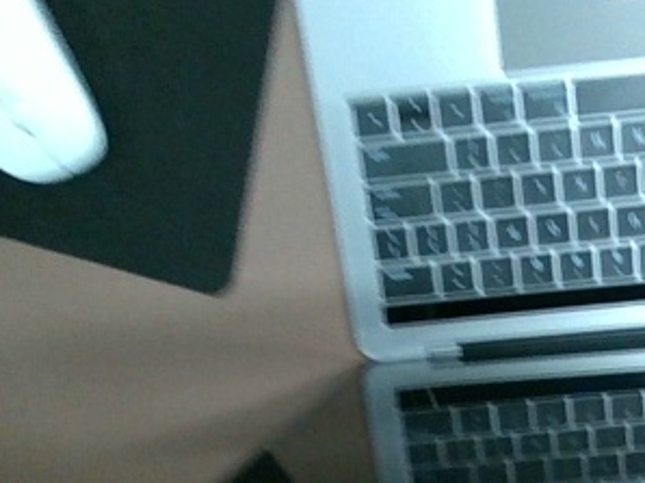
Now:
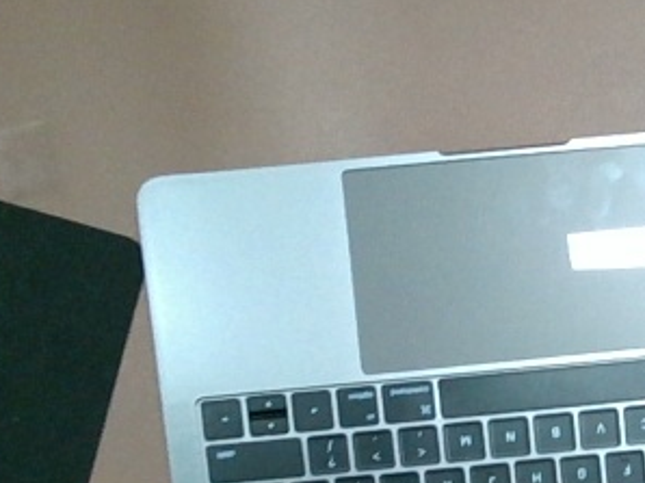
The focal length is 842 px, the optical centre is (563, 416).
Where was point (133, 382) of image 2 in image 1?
[284, 81]
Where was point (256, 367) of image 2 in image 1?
[399, 65]
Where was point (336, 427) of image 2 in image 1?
[477, 127]
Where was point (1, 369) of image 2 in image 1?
[160, 70]
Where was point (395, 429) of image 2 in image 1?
[532, 131]
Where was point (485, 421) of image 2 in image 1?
[616, 123]
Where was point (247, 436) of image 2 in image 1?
[394, 134]
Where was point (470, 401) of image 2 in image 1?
[603, 103]
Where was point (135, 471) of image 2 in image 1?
[292, 170]
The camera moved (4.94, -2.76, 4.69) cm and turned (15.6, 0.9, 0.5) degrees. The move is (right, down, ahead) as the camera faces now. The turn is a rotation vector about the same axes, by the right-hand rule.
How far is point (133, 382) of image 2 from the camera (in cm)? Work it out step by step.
In image 1: (284, 81)
Lens distortion: small
Without the rotation = (284, 81) rotated by (-15.6, -0.9, -0.5) degrees = (286, 327)
Disparity in x = 286 - 133 = 153 px
Pixels from centre = 286 - 563 = -277 px
Depth = (focal length × move right - pixels from centre × move ahead) / disparity = (842 × 4.94 - (-277) × 4.69) / 153 = (4159.48 - (-1299.13)) / 153 = 5458.61 / 153 = 35.7 cm
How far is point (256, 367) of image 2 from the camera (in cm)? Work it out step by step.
In image 1: (399, 65)
Lens distortion: small
Without the rotation = (399, 65) rotated by (-15.6, -0.9, -0.5) degrees = (395, 313)
Disparity in x = 395 - 256 = 139 px
Pixels from centre = 395 - 563 = -168 px
Depth = (focal length × move right - pixels from centre × move ahead) / disparity = (842 × 4.94 - (-168) × 4.69) / 139 = (4159.48 - (-787.92)) / 139 = 4947.4 / 139 = 35.6 cm
